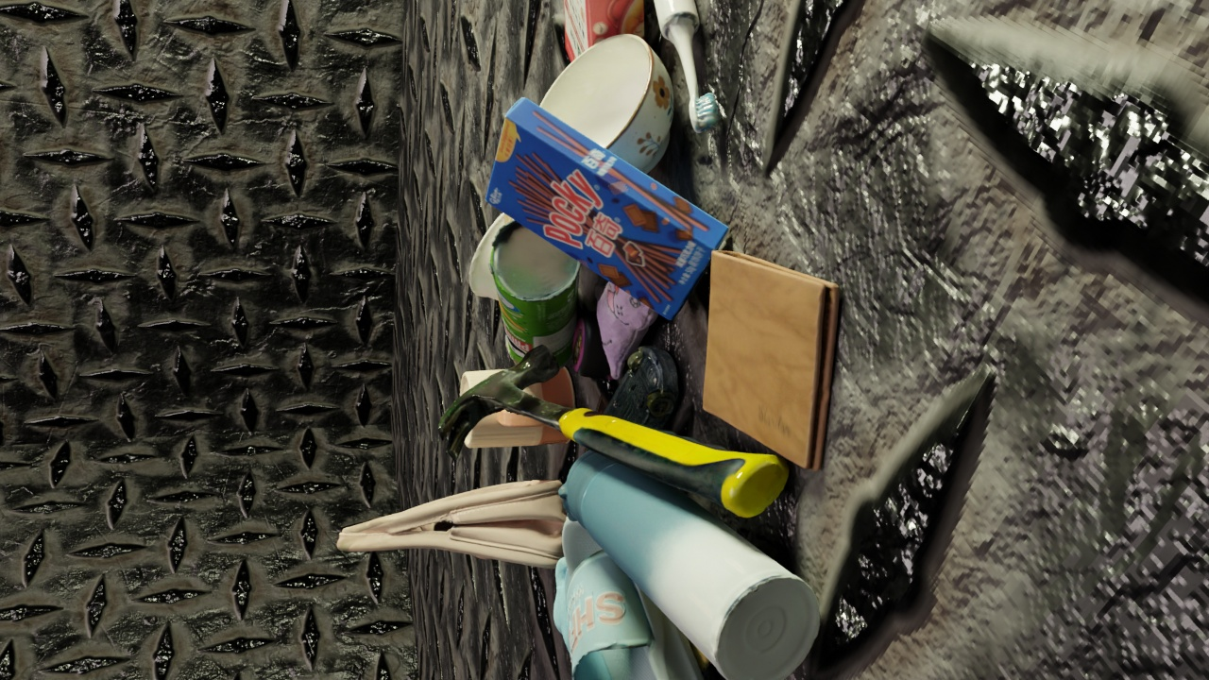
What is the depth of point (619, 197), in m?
0.555
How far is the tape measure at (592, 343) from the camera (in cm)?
73.4
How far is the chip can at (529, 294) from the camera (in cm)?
75.1
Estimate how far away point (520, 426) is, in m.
0.844
